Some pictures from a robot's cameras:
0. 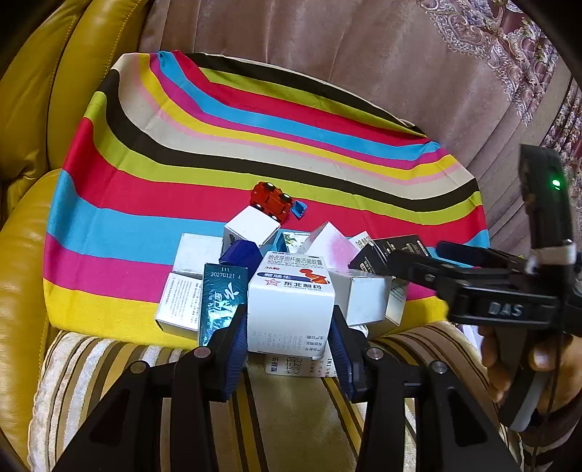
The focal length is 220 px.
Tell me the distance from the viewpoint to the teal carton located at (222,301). 13.0 cm
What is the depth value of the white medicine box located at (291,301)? 9.9 cm
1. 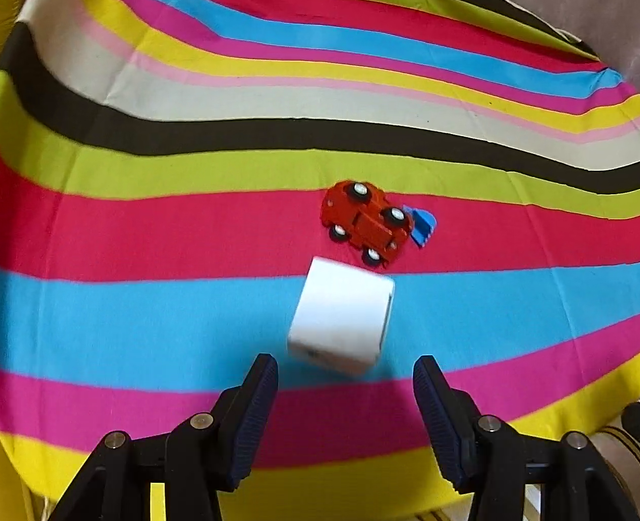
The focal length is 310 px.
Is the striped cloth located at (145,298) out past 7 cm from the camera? Yes
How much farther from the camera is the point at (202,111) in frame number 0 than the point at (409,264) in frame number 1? 19.7 cm
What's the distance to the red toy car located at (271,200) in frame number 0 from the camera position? 26.4 cm
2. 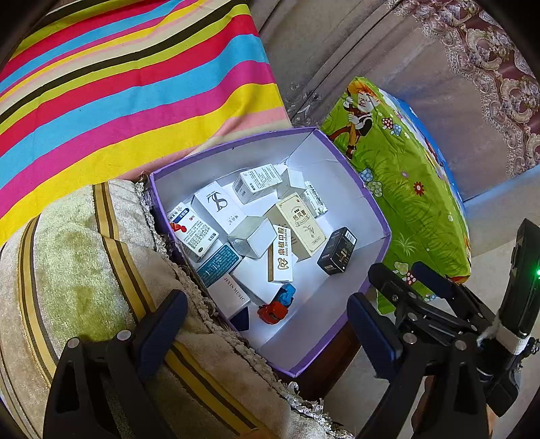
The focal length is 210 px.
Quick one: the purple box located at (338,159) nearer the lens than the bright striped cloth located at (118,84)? No
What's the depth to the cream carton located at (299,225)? 30.5 cm
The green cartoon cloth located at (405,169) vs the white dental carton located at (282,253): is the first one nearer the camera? No
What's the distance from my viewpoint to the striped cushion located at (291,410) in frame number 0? 10.8 cm
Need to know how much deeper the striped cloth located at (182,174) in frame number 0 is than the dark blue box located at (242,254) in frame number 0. 9.7 cm
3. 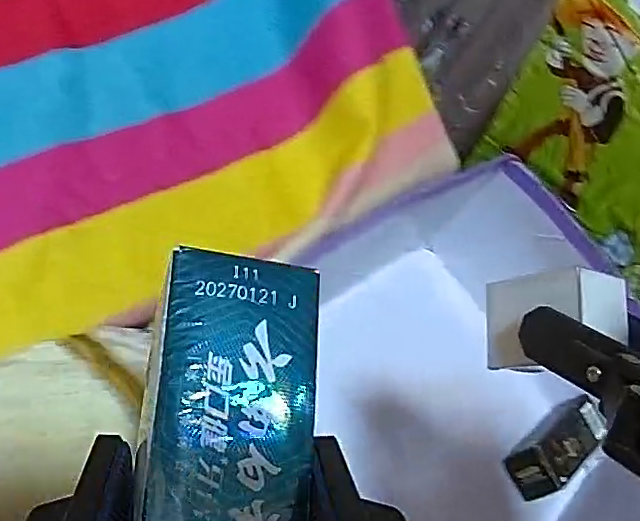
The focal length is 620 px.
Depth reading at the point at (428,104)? 38.9 cm
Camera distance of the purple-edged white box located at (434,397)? 41.6 cm
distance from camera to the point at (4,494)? 12.2 cm
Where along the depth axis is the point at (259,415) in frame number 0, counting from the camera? 10.1 cm
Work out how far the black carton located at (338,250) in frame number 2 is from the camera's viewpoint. 34.1 cm
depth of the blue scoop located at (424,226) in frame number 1 19.2 cm
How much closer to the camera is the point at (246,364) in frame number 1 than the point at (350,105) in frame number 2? 32.1 cm
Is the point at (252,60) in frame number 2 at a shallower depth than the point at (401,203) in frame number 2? Yes
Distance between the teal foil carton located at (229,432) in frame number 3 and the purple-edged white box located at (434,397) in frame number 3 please 33.5 cm
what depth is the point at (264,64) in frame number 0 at 41.7 cm
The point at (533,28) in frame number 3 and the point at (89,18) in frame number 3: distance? 85.1 cm
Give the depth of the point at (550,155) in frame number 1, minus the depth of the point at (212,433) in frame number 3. 19.9 cm
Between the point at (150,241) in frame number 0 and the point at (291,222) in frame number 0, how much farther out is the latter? 8.4 cm
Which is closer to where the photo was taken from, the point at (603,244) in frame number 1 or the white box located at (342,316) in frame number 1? The white box located at (342,316) in frame number 1
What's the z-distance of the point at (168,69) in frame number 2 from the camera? 22.3 cm
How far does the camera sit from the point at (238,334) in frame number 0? 9.0 cm
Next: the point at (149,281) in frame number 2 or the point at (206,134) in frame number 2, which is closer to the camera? The point at (149,281) in frame number 2
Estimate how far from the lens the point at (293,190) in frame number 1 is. 21.0 cm
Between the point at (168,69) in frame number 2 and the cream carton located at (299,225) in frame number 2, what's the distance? 32.6 cm
